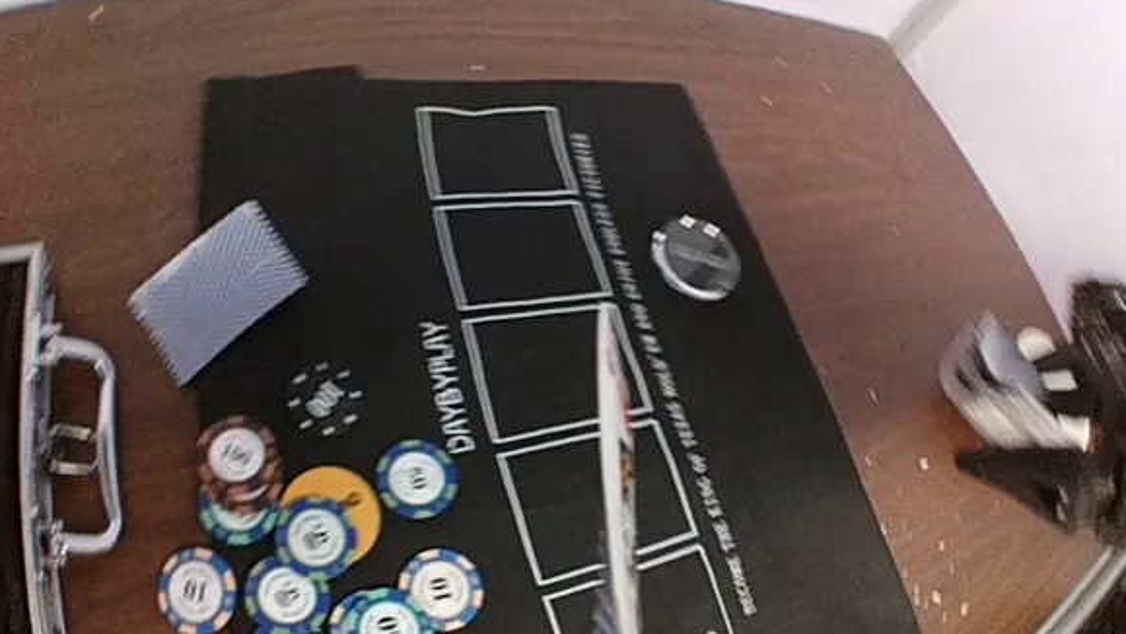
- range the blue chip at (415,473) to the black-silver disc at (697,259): 23.4 cm
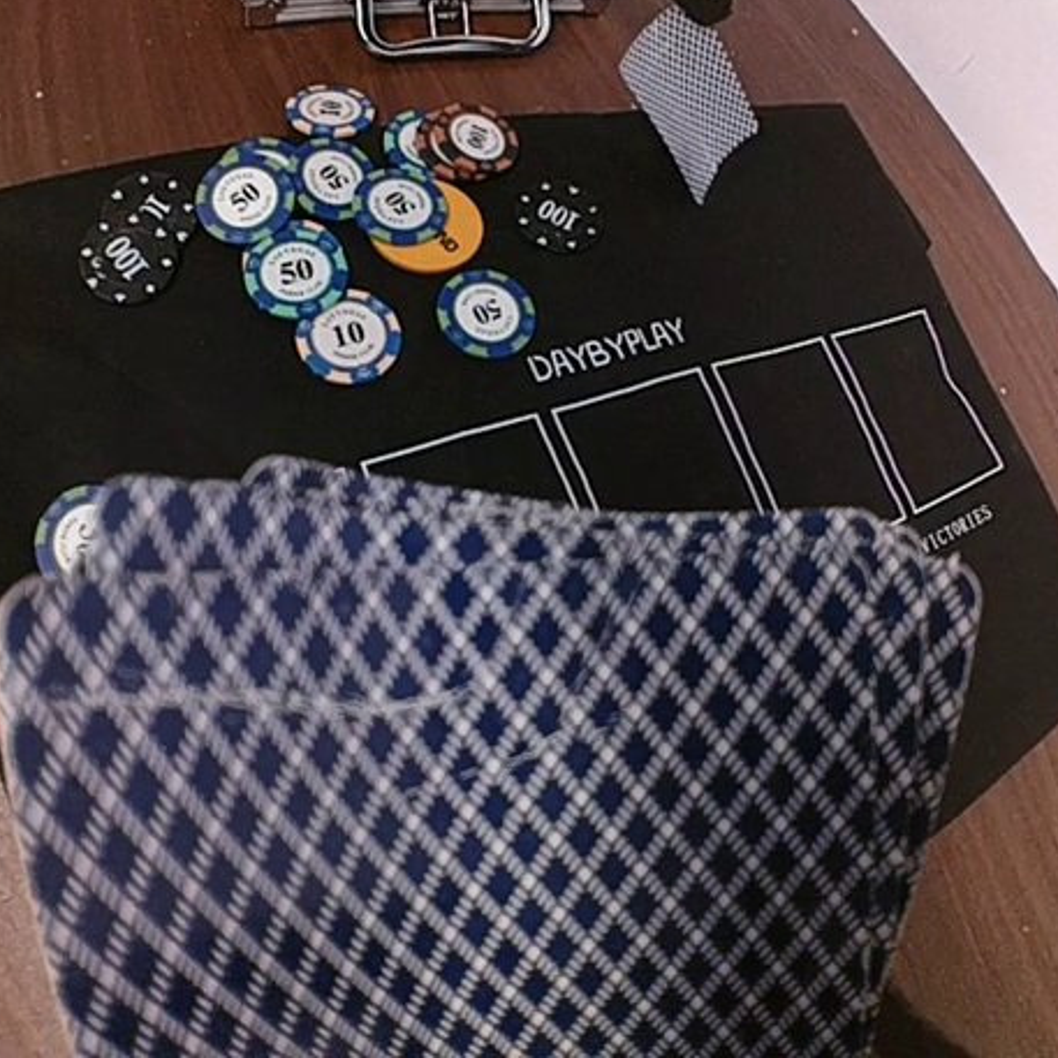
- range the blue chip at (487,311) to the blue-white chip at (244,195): 10.8 cm
